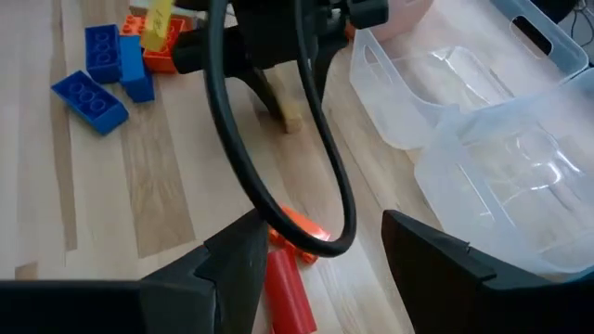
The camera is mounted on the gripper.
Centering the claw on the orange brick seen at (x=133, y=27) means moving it 20 centimeters to the left and 9 centimeters up.
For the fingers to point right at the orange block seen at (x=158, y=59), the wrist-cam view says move up.
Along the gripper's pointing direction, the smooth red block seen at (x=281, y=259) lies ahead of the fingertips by 9 centimeters.
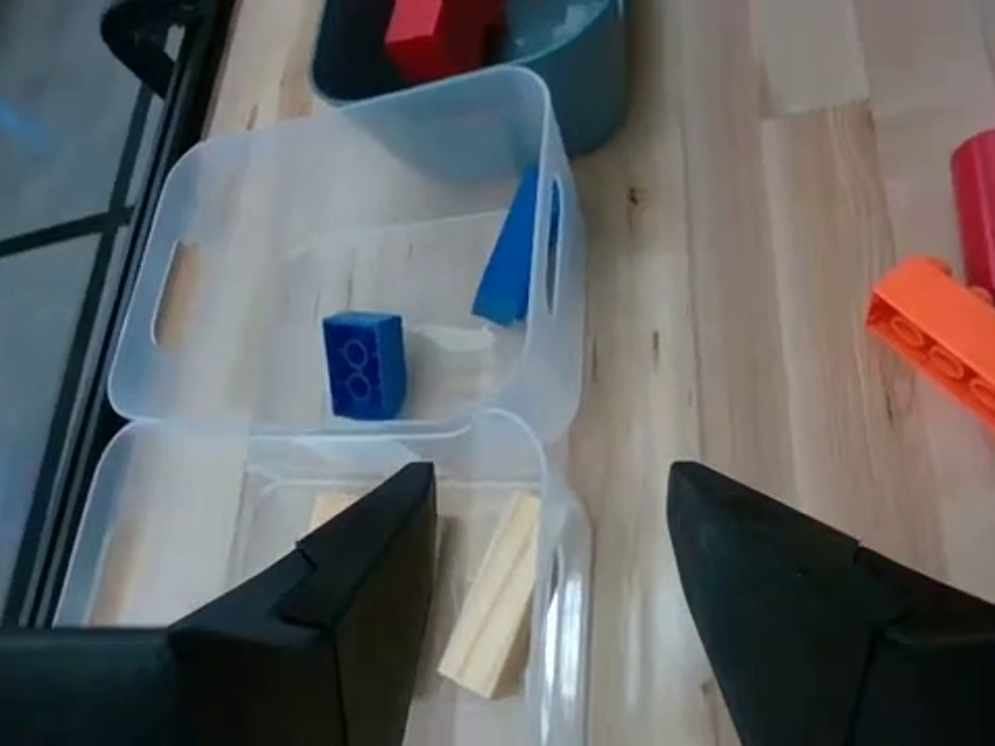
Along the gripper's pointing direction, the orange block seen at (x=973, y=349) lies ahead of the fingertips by 10 centimeters.
